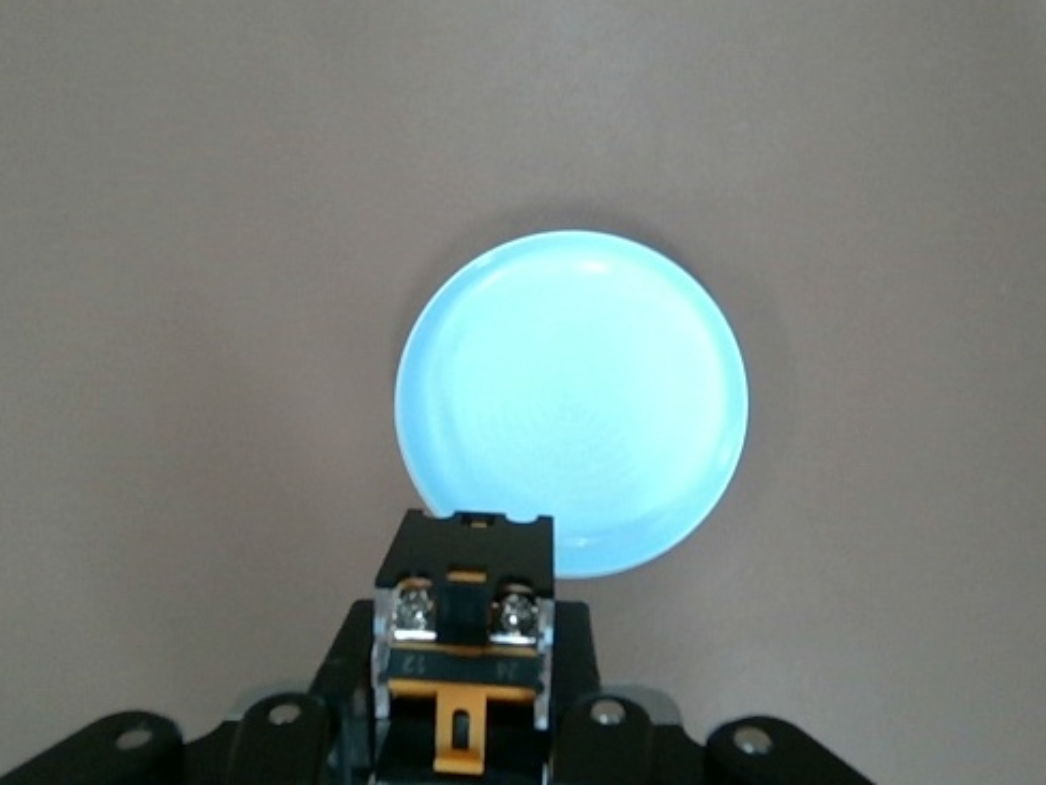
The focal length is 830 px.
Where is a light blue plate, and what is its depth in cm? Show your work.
Location: (571, 374)
Opposite edges: (420, 317), (729, 477)
Apparent span = √((729 - 420)² + (477 - 317)²) = 348 px
Actual span ≈ 18.4 cm
Distance from the camera = focal length · actual span / apparent span = 830 · 18.4 / 348 = 43.9 cm
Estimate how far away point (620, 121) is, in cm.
43.6
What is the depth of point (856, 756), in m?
0.48
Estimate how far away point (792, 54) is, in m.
0.43
